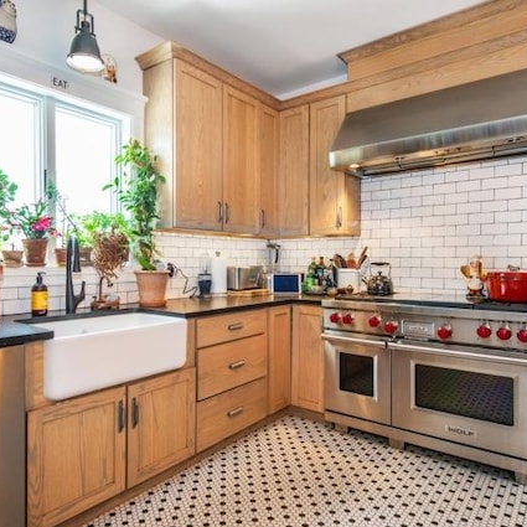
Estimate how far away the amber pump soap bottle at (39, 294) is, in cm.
219.7
